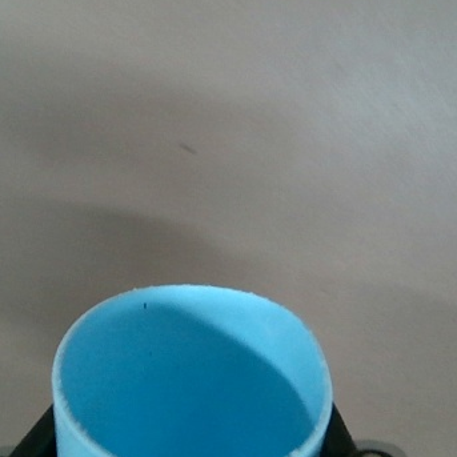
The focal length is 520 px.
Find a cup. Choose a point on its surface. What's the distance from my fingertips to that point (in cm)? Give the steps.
Where the fingertips would meet: at (193, 407), depth ≈ 16.4 cm
Cup: at (192, 393), depth ≈ 17.2 cm
Ahead = object depth − fingertip depth = 17.2 − 16.4 = 0.8 cm
Right of the fingertips ≈ -0.1 cm
Down from the fingertips ≈ -0.1 cm
Distance = √(ahead² + right² + down²) = √(0.8² + (-0.1)² + (-0.1)²) = 0.8 cm
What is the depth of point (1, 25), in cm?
25.3
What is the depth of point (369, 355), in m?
0.29
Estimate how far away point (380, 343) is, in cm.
28.4
